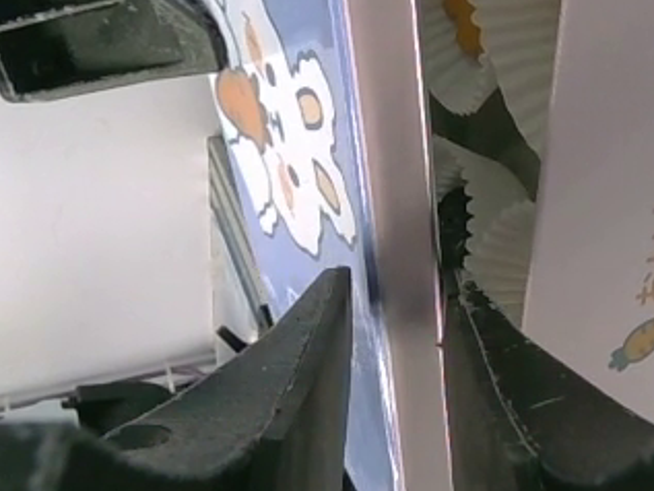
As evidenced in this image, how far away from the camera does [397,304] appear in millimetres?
147

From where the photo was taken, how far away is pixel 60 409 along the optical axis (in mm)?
514

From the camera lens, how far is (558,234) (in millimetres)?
152

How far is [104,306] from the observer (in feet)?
2.706

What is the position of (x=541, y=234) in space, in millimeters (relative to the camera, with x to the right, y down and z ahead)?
(41, -2, 151)

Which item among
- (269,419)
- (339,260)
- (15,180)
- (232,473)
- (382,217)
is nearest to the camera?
(232,473)

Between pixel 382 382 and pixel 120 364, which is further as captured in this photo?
pixel 120 364

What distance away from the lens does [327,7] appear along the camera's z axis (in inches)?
5.16

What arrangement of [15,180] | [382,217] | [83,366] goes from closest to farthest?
[382,217] → [15,180] → [83,366]

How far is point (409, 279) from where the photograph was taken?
145 mm

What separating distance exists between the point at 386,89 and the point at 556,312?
0.208 ft

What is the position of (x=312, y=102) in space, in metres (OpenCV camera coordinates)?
(-0.003, -0.028, 0.158)

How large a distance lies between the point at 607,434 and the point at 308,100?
0.337ft

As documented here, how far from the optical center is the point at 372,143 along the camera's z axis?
0.436 ft

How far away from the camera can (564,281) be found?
15.9 centimetres

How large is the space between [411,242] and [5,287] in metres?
0.704

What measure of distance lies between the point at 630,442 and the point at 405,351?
0.268 feet

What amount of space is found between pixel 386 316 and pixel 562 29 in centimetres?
5.9

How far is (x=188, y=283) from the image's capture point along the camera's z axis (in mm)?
847

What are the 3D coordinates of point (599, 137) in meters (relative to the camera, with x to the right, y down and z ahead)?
(0.050, -0.020, 0.144)

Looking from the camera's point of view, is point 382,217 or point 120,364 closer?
point 382,217

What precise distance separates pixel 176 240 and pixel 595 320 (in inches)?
26.45

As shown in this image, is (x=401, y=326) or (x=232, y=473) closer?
(x=232, y=473)
